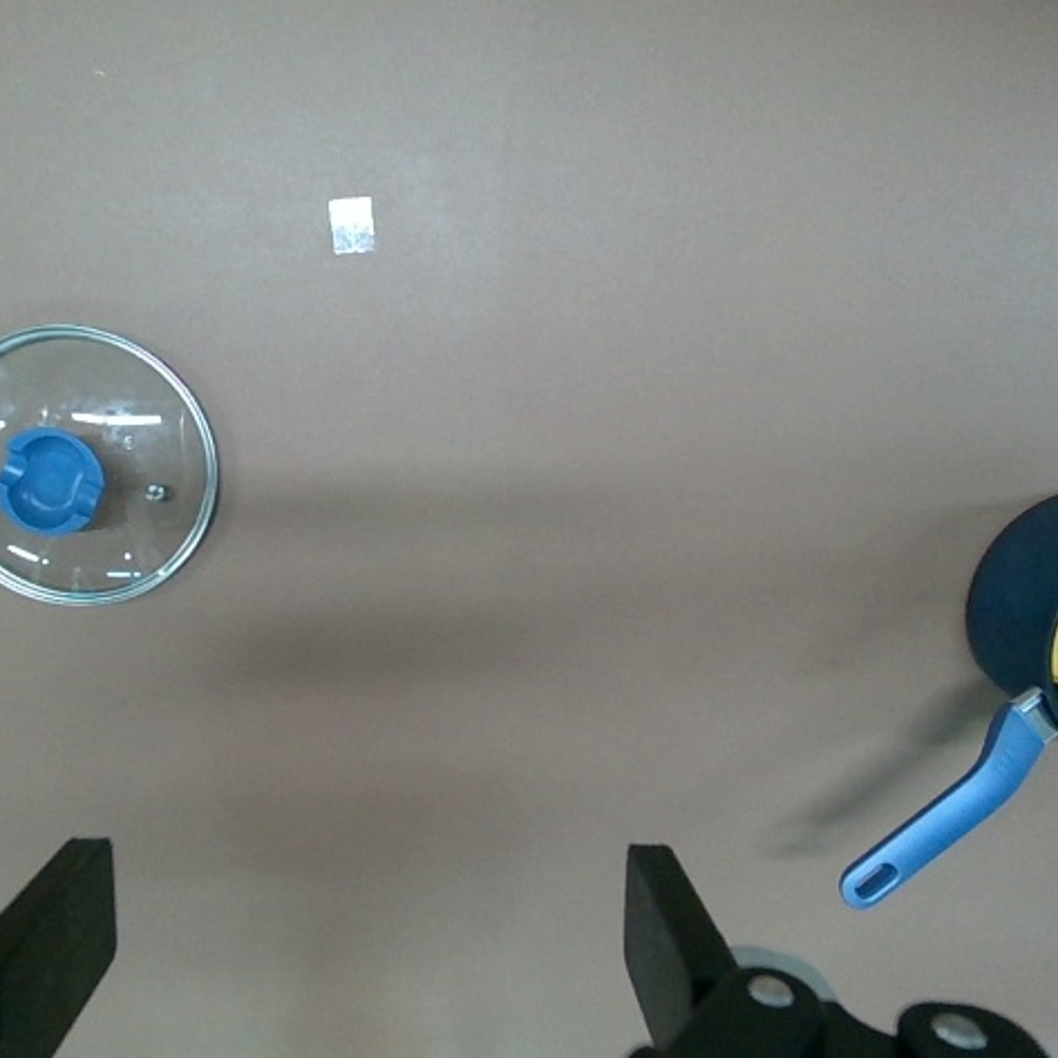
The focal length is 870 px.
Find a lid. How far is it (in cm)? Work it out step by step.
Location: (70, 464)
Edge pixels: (72, 327), (72, 602)
Span in the image = 602 - 327 = 275 px
Actual span: about 17.3 cm
Depth = focal length * actual span / span in the image = 870 * 17.3 / 275 = 54.7 cm
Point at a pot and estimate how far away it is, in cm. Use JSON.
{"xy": [1016, 622], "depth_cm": 54.3}
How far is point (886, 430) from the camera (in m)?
0.566
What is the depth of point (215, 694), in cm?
58.1
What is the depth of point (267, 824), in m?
0.607
